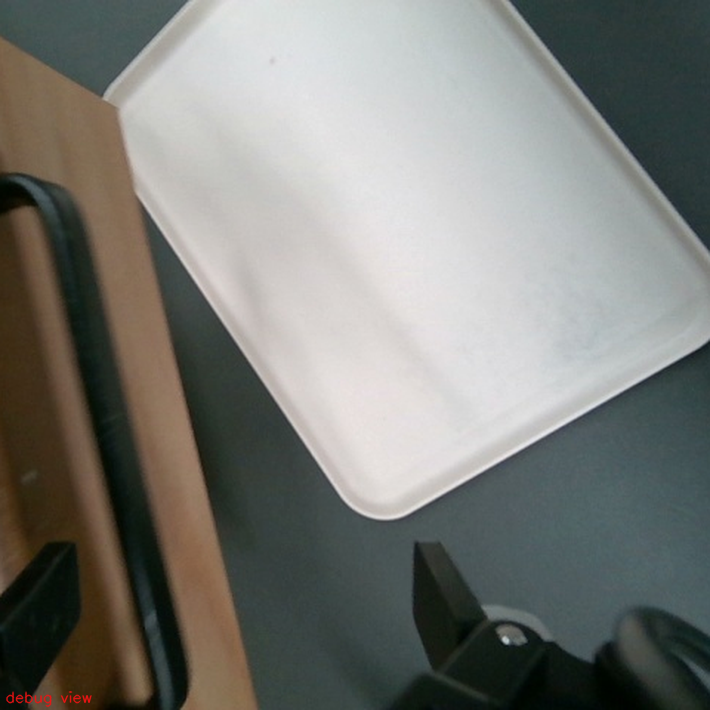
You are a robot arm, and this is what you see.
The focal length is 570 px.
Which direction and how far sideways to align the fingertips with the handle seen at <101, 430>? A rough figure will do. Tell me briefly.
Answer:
4 centimeters left, approximately.
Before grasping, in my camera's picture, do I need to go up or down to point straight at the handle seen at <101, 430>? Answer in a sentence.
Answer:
Go up.
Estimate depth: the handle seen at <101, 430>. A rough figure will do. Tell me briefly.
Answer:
18 centimeters or so.
